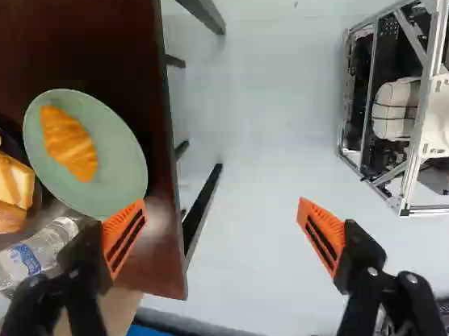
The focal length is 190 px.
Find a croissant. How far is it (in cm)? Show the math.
Location: (67, 143)
Opposite edges: (53, 158), (81, 125)
Size in pixels = sqrt((81 - 53)**2 + (158 - 125)**2) = 43 px
Physical size ~ 6.9 cm
Distance from the camera = focal length * physical size / size in pixels = 190 * 6.9 / 43 = 30.5 cm
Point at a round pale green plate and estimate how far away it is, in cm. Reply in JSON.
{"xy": [119, 180], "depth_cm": 36.8}
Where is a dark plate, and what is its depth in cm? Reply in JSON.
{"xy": [10, 133], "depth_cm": 37.4}
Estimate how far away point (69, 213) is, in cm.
44.1
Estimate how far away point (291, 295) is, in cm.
145.3
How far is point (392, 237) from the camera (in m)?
1.14
